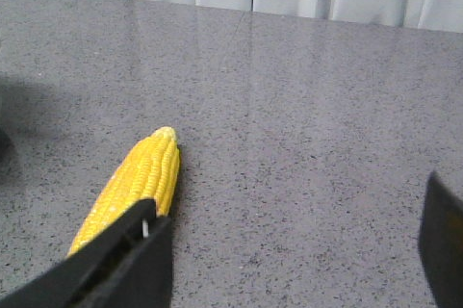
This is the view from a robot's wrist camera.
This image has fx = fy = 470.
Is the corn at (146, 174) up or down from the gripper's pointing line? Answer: down
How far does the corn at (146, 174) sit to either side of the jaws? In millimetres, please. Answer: left by 105
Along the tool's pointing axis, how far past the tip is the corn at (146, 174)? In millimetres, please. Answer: 208
